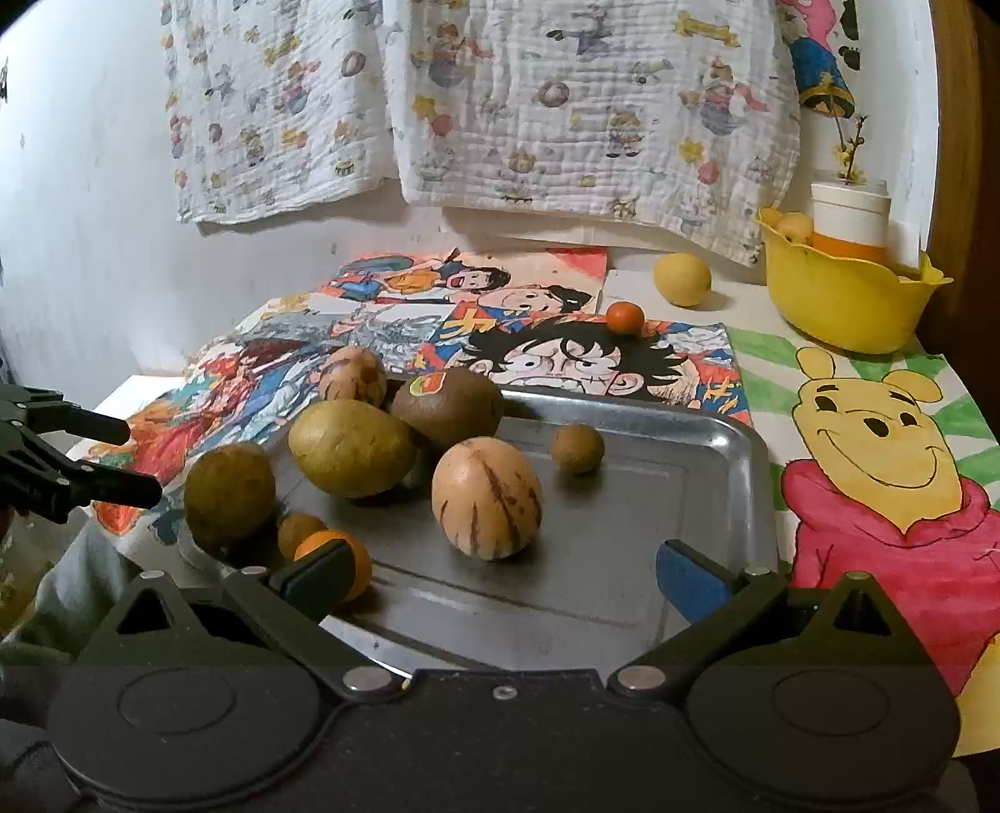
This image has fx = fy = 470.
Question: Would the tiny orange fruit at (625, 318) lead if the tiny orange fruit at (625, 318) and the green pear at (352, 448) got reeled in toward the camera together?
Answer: No.

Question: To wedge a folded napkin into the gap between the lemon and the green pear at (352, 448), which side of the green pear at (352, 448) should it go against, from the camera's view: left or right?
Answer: Right.

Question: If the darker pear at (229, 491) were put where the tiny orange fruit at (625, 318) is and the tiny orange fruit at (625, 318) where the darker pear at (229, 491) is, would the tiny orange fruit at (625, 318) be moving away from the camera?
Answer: No.

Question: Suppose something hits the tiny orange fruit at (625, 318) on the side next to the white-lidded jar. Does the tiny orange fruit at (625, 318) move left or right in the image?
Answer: Left.

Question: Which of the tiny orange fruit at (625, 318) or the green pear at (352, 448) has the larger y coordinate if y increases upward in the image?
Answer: The tiny orange fruit.

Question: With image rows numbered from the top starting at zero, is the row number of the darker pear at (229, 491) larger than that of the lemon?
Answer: Yes.

